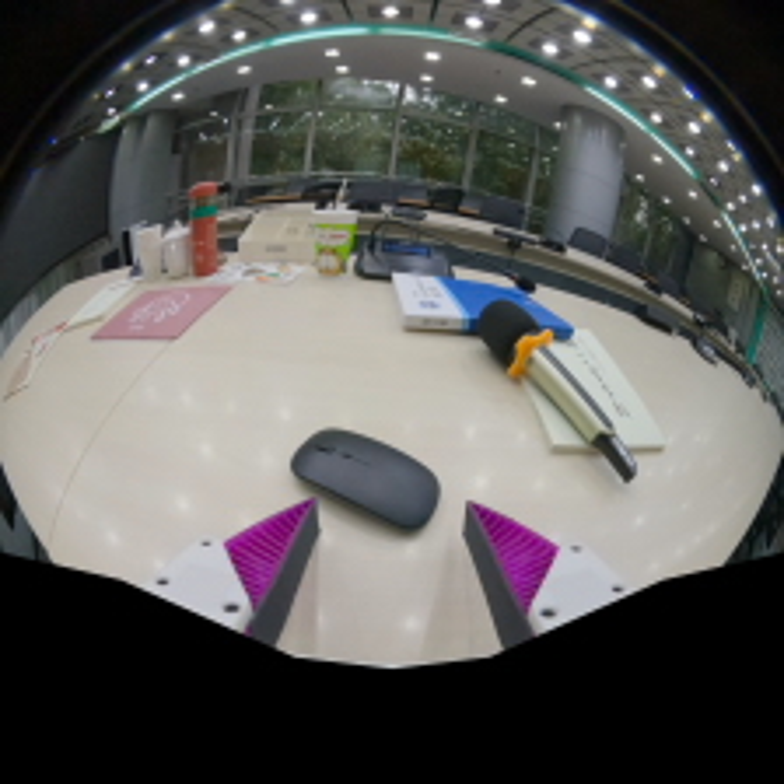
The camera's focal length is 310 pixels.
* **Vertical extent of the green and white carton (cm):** 13
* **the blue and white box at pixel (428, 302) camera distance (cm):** 45
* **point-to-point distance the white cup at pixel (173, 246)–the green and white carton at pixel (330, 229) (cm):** 38
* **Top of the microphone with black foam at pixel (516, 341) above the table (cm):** 7
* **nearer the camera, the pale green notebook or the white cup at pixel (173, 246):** pale green notebook
